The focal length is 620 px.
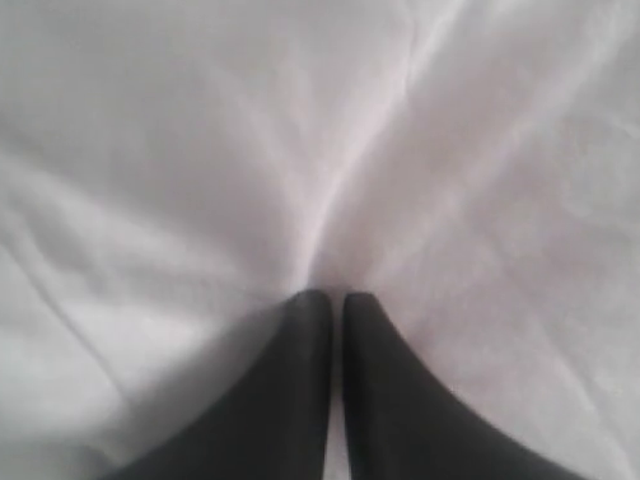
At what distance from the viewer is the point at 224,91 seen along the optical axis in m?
0.124

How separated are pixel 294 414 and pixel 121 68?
0.243ft

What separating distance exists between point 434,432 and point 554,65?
0.091 meters

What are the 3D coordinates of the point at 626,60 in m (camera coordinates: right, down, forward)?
(0.065, -0.038, 0.131)

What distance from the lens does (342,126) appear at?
0.427 feet

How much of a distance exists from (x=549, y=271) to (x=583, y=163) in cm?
2.5

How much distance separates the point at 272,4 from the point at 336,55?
0.053 feet

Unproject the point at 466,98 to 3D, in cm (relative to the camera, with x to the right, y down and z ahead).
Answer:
(3.1, -3.0, 13.1)

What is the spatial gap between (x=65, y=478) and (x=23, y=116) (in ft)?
0.225

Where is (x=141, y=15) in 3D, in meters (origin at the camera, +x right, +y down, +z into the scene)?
(-0.033, -0.042, 0.117)

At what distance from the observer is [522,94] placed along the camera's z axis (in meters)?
0.131

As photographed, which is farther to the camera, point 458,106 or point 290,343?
point 458,106

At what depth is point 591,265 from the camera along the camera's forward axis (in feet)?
0.447

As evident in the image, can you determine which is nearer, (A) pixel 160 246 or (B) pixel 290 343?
(B) pixel 290 343

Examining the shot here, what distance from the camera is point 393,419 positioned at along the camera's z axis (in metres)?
0.075

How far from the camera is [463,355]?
5.43 inches

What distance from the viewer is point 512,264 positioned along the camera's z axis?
13.5 centimetres

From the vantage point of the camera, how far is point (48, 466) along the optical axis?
0.124 metres

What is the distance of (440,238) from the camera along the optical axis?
135 millimetres
